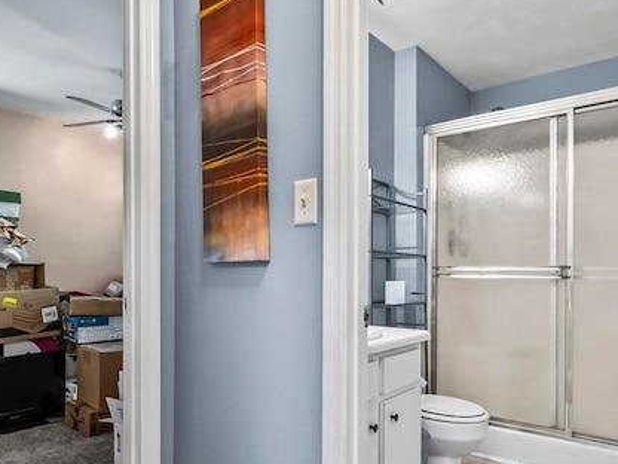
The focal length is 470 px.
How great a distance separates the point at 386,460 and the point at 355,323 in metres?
0.80

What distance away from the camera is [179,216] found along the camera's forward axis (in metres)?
1.66

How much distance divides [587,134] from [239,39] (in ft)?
7.10

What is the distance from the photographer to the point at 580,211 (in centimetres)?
271

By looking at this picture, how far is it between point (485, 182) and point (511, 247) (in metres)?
0.44

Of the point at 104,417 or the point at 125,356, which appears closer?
the point at 125,356

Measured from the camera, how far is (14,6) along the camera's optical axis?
8.77 ft

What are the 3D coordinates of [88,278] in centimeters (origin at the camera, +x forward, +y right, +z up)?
(450, -213, -46)

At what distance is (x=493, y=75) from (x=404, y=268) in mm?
1564

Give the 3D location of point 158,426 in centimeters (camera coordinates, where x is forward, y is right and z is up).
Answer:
(155, -51, -66)

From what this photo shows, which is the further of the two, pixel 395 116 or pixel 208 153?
pixel 395 116

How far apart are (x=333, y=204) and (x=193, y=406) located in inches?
33.8

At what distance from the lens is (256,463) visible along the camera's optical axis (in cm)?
138

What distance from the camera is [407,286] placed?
303cm

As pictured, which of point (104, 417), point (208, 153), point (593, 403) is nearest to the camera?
point (208, 153)

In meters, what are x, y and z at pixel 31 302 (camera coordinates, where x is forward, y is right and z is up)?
(3.51, -2.10, -0.54)

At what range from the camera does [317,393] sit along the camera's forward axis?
1.28 m

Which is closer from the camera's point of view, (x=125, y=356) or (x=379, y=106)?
(x=125, y=356)

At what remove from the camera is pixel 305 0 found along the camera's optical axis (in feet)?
4.55

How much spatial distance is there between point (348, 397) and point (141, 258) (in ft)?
2.66

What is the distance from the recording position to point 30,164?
4.17m

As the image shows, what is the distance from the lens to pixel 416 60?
10.1 feet

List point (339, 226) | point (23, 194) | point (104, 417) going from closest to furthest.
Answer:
point (339, 226)
point (104, 417)
point (23, 194)
